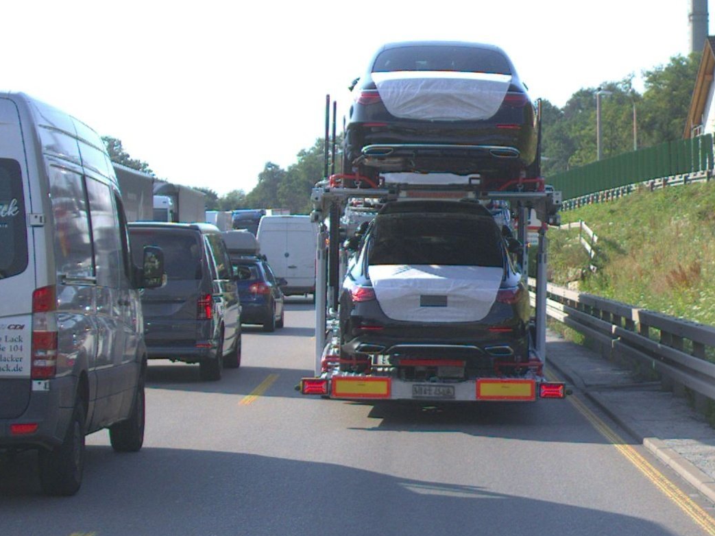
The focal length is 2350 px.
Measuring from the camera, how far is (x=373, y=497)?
15946mm

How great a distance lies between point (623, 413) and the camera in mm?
24234

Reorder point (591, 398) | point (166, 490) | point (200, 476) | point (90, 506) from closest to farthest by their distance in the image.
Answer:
point (90, 506) < point (166, 490) < point (200, 476) < point (591, 398)

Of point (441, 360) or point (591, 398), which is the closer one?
point (441, 360)

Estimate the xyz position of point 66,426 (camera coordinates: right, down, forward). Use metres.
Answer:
(-1.75, 0.95, 14.23)

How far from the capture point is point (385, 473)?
17.7 meters

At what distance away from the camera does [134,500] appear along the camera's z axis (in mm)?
15533

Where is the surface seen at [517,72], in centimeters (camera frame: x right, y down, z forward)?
(152, -183, 2220)

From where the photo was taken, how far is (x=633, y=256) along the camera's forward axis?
2704 inches

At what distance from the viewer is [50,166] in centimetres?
1430

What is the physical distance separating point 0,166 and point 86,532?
2.28 m

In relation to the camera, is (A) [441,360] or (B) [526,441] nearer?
(B) [526,441]

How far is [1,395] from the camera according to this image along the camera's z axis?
1413 cm

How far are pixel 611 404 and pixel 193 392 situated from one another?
15.9ft

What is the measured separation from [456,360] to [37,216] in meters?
9.80

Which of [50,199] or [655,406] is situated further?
[655,406]

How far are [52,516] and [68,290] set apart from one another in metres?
1.39

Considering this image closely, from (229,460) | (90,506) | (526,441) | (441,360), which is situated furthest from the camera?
(441,360)

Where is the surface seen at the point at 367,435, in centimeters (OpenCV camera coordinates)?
(9, 151, 2127)

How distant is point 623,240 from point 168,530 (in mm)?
58608

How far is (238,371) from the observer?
2934cm

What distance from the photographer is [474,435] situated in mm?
21597

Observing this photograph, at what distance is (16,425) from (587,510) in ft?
12.3
